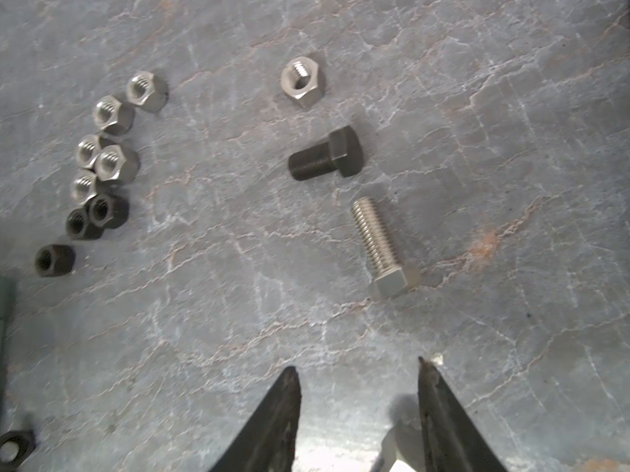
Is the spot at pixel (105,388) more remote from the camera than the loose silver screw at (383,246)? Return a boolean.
true
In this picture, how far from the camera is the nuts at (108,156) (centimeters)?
22.3 centimeters
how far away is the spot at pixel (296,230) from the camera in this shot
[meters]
0.174 meters
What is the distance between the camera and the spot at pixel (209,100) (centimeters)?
20.8 centimeters
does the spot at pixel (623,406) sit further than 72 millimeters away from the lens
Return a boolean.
true
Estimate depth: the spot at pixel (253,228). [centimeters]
18.5 centimeters
